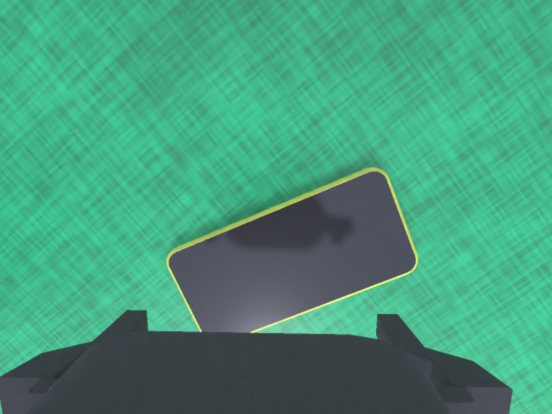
How far from the camera would you say the phone @ 296,255 is?
A. 15.3 cm
B. 22.0 cm
B
Taking depth into account, what's the distance between pixel 147,289 and the phone @ 296,255?
A. 10.8 cm
B. 5.1 cm
C. 22.8 cm
A
does pixel 215,270 exceed 40 cm in distance from the camera
A. No
B. Yes
A
How far does pixel 533,280 sit from pixel 84,30?
A. 72.8 cm
B. 33.3 cm
B
what depth is pixel 147,289 at
A. 14.6 cm
B. 23.6 cm
C. 9.0 cm
B
Taking 46 cm as the threshold, is pixel 168,208 beyond it from the camera?
A. Yes
B. No
B
What distance separates pixel 543,156 from the camera?
A. 21.2 cm
B. 41.2 cm
A
